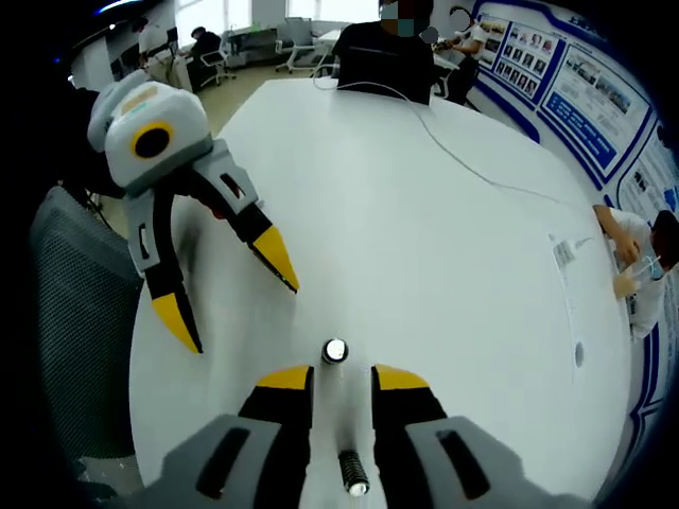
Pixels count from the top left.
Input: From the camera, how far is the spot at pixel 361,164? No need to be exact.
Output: 11 in
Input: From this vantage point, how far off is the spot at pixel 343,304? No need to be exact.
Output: 8 in
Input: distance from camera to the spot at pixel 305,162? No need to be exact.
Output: 11 in
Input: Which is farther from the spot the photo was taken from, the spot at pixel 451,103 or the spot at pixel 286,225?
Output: the spot at pixel 451,103
